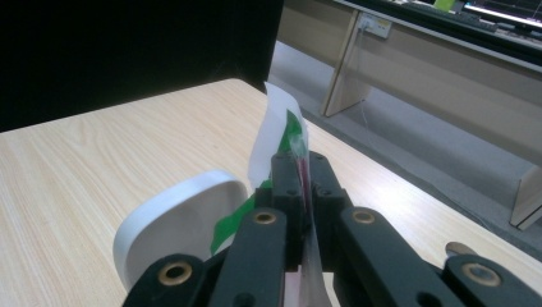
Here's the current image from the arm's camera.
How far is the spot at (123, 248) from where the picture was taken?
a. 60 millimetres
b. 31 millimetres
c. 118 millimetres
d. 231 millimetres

c.

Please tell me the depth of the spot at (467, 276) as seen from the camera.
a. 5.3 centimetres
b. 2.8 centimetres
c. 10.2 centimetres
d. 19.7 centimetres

a.

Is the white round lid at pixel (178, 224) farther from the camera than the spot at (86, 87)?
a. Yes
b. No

b.

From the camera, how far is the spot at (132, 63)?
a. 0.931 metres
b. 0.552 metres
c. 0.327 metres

a.

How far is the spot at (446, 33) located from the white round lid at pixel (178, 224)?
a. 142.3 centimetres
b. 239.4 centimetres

a.

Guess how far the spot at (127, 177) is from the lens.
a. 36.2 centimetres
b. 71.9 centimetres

a.

